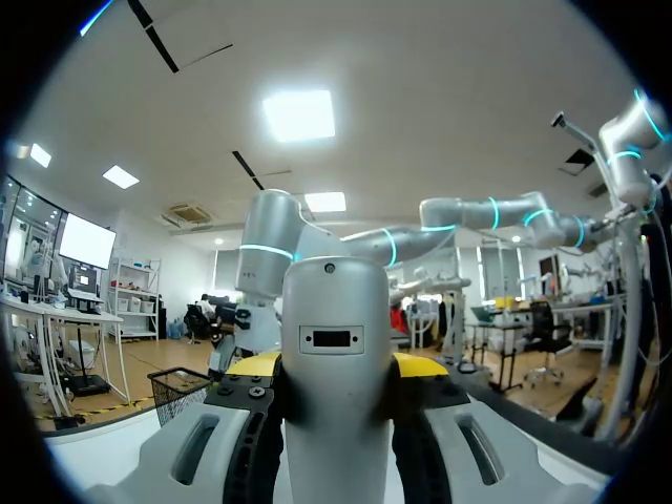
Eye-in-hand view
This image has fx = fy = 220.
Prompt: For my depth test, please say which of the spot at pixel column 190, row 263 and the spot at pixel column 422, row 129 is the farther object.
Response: spot at pixel column 190, row 263

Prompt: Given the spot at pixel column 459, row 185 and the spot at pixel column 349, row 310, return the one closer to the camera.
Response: spot at pixel column 349, row 310

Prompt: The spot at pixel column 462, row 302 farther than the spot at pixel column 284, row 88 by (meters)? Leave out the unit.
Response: 0.64

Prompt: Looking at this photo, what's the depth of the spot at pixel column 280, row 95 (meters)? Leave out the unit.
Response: 1.48

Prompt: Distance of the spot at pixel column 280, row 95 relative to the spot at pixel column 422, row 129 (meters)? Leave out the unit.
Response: 1.43

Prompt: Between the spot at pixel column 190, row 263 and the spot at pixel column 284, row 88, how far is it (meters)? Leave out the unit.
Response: 5.27

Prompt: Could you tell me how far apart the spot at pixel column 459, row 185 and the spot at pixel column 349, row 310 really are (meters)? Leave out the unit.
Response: 3.47

